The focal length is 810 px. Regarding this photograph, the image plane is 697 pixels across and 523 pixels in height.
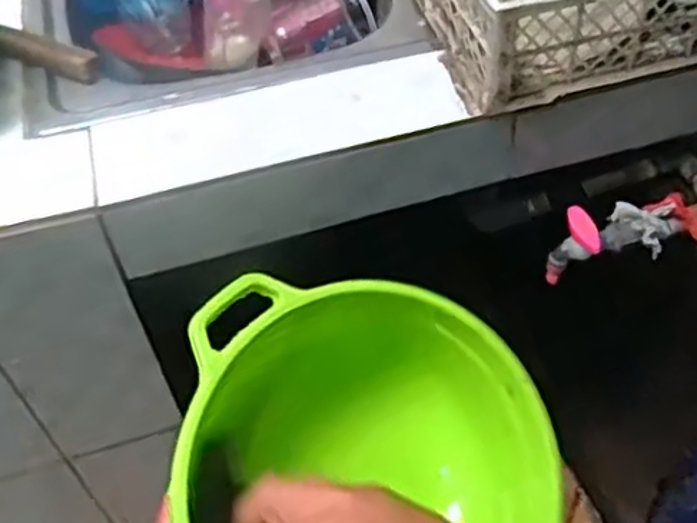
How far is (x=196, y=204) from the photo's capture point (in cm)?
79.8

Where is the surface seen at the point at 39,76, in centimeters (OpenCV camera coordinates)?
(-31.3, -19.1, 85.2)

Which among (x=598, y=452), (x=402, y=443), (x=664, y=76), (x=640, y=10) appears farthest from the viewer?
(x=598, y=452)

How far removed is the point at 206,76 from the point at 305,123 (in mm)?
142

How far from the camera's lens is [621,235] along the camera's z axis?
87.9 cm

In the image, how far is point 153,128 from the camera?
2.596 feet

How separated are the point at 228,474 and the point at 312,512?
0.10 m

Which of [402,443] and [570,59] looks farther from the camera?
[570,59]

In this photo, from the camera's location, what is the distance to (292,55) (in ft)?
2.94

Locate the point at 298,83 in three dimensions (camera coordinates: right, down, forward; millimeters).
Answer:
(-50, -181, 820)

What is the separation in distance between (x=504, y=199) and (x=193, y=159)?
38.7 centimetres

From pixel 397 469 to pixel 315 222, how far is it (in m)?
0.35

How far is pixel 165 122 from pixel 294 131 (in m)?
0.12

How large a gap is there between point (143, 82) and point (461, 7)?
34.4 centimetres

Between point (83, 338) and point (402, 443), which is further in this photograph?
point (83, 338)

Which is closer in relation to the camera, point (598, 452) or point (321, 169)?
point (321, 169)

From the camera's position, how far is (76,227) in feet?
2.51

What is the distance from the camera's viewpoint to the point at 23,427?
965mm

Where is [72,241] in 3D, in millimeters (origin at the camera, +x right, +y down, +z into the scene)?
(-248, -21, 773)

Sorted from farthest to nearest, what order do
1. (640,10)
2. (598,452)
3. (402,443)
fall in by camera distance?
(598,452)
(640,10)
(402,443)

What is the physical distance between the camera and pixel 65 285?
0.81 m

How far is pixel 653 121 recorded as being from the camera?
2.929 ft

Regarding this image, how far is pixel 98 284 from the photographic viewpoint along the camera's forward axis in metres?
0.82
